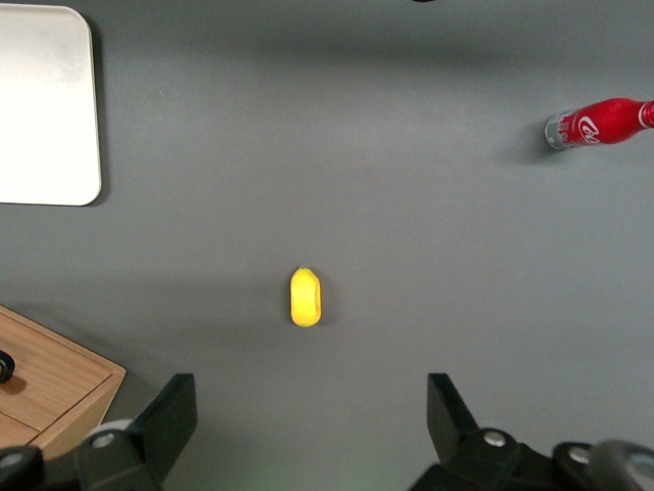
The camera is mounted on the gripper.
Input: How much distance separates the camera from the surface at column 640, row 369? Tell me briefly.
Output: Approximately 24.6 in.
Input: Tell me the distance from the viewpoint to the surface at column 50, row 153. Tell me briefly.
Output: Its depth is about 22.2 in.
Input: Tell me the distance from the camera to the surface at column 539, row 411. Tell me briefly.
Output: It's 25.1 in away.
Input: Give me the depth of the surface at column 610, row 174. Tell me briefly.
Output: 22.5 in or so.
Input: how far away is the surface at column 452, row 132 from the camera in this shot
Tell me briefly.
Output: About 22.1 in.
